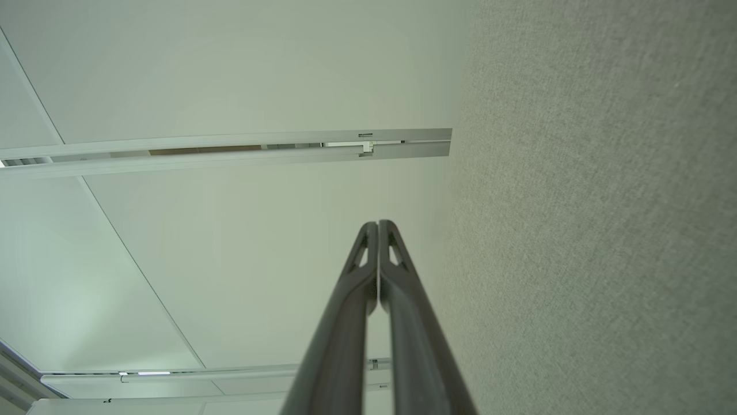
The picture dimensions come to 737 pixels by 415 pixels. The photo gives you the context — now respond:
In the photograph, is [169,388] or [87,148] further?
[169,388]

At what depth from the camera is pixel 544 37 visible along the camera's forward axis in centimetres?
18.9

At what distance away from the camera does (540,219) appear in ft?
0.65

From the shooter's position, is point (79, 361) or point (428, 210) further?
point (79, 361)

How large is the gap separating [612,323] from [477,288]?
0.17 meters

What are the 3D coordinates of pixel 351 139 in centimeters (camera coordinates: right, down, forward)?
(-4.2, -17.0, 73.0)

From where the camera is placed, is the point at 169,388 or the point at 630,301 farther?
the point at 169,388

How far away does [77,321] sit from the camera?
101.7 cm

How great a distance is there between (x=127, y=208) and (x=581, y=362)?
1.03 meters

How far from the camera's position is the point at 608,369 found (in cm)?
14.9

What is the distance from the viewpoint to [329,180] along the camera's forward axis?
78.4 centimetres

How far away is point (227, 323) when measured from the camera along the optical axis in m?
1.07

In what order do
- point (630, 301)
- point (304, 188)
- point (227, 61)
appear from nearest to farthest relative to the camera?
point (630, 301)
point (227, 61)
point (304, 188)

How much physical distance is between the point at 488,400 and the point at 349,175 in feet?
1.94

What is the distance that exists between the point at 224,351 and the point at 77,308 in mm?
545

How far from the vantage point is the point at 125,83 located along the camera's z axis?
0.64m

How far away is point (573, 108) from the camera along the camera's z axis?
16.7cm

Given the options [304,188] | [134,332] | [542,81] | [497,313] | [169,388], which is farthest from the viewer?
[169,388]

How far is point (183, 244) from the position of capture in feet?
2.85

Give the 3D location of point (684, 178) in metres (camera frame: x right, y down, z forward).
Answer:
(0.129, -0.011, 0.110)

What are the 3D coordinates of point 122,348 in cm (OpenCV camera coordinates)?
(-100.0, 58.1, 111.4)

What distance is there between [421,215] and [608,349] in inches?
28.18

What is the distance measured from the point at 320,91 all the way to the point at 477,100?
45.5cm
